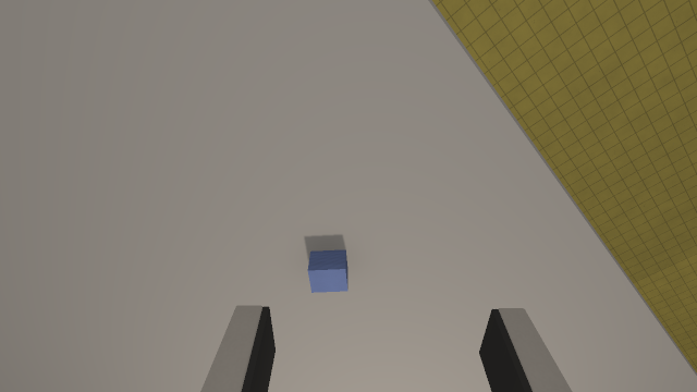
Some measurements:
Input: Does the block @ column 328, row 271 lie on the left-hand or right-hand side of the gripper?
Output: left
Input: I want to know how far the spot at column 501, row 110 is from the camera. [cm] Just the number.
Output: 30.9
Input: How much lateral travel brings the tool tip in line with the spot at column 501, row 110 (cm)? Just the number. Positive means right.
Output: +11.2
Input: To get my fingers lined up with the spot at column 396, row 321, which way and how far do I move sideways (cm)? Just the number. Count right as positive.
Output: +4.6
